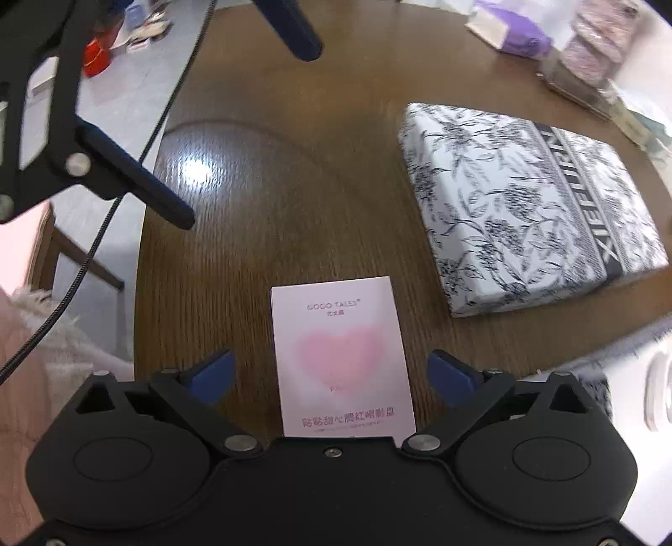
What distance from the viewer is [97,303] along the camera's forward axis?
927mm

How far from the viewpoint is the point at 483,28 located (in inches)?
14.15

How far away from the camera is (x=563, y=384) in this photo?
0.067 m

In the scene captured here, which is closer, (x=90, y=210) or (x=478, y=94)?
(x=478, y=94)

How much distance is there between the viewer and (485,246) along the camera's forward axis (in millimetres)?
170

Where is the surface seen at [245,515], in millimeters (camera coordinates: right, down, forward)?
(-13, 36, 36)

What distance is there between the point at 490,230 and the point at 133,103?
2048mm

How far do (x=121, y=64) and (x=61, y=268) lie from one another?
1.876 metres

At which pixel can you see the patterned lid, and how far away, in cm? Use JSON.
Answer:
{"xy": [529, 206], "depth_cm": 18.5}

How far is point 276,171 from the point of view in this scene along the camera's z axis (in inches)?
9.06

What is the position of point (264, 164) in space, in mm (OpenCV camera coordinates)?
(-52, -89, 233)

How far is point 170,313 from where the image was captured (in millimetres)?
185

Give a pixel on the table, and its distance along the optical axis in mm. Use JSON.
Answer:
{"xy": [261, 219], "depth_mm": 213}

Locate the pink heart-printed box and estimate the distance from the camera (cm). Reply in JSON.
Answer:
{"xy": [342, 357], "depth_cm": 17.8}

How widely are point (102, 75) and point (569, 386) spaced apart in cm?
292.0

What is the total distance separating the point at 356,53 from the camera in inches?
12.31

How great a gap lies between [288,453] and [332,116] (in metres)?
0.273

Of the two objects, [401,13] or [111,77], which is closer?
[401,13]

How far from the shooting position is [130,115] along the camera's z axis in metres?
1.352

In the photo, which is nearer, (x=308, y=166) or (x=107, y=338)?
(x=308, y=166)
